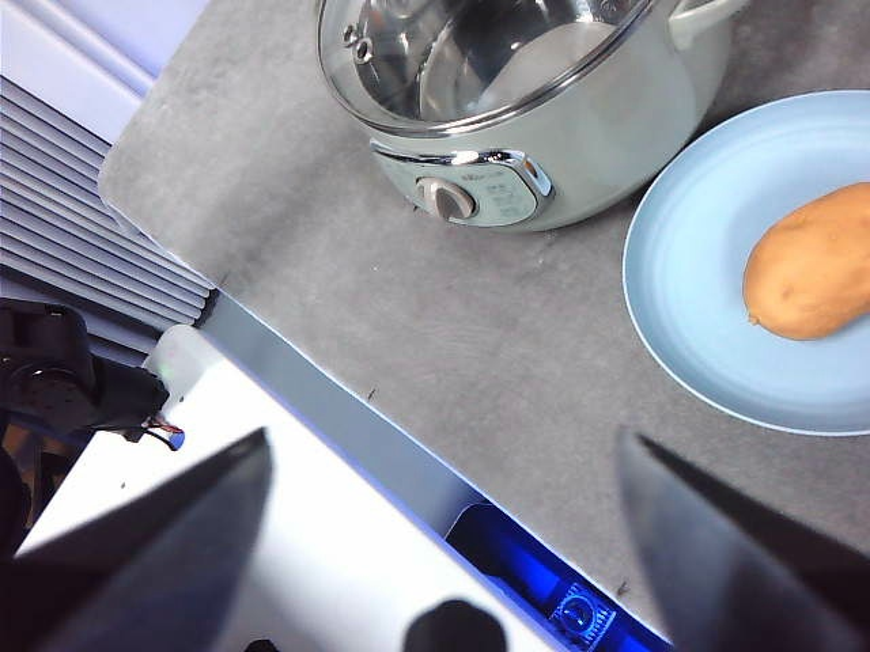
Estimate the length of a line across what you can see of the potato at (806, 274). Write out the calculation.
Real size ≈ 6.8 cm
Edges: (806, 204), (806, 338)
Size in pixels = 338 - 204 = 134 px
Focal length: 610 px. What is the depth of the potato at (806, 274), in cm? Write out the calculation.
Distance = focal length * real size / size in pixels = 610 * 6.8 / 134 = 31.0 cm
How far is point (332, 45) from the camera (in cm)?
40.8
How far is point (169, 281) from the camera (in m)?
1.621
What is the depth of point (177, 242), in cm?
63.9
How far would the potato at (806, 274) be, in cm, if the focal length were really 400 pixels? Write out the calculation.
Distance = focal length * real size / size in pixels = 400 * 6.8 / 134 = 20.3 cm
